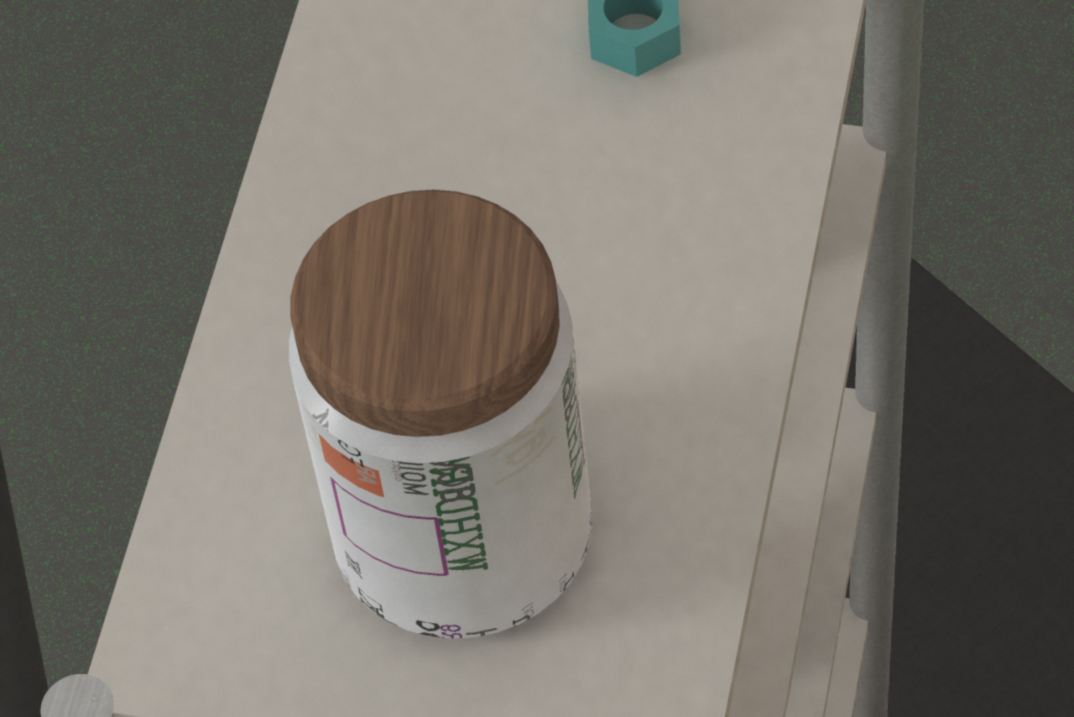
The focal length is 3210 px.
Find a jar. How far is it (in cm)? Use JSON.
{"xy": [442, 411], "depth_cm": 72.5}
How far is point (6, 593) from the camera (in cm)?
112.6
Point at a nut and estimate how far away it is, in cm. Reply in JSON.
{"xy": [636, 43], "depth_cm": 89.9}
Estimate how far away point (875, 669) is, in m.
1.412
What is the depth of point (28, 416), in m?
2.662
